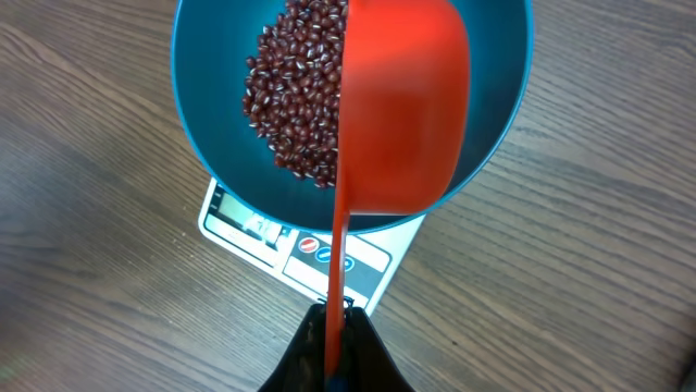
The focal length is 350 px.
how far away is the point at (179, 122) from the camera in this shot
29.1 cm.
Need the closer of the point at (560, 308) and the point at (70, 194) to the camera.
The point at (560, 308).
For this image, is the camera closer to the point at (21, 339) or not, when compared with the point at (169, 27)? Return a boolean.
False
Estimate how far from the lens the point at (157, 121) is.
29.5 cm.
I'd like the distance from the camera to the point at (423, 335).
26.4 cm.
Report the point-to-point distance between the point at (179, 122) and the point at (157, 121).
2.2 cm.
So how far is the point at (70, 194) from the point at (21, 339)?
15.9 cm.
